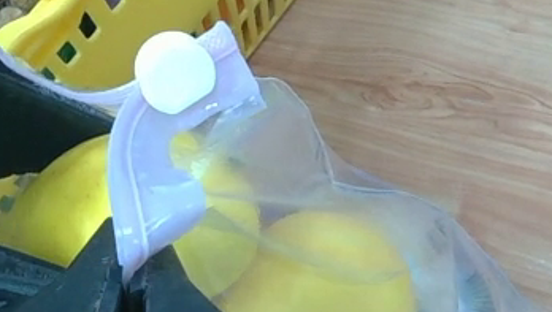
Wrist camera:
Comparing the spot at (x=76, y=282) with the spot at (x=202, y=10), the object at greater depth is the spot at (x=202, y=10).
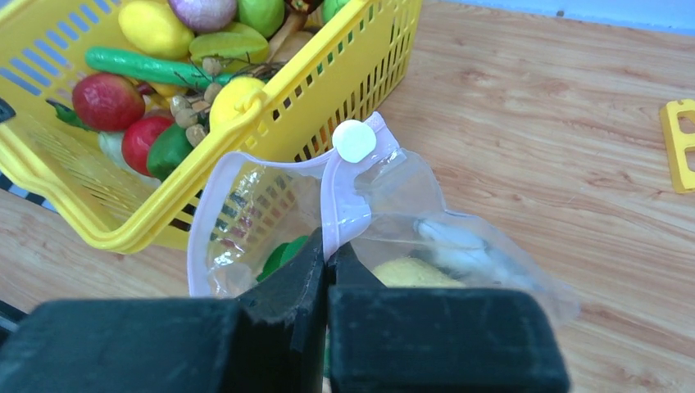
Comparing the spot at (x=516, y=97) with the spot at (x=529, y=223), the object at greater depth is the spot at (x=516, y=97).
